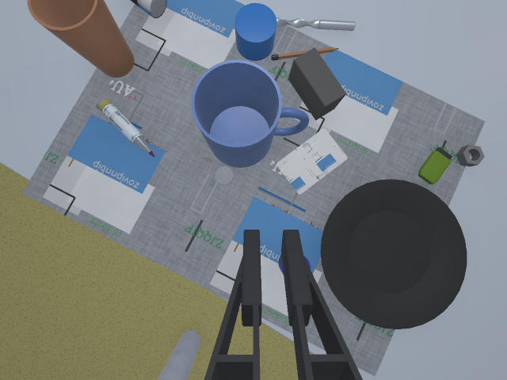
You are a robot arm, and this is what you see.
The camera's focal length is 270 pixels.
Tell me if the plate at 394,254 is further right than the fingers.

yes

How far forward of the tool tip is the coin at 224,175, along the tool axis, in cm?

~22.4 centimeters

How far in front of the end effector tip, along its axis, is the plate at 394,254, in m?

~0.155 meters

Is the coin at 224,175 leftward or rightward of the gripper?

left

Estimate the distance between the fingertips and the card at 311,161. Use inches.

~10.6 inches

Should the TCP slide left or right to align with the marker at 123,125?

left

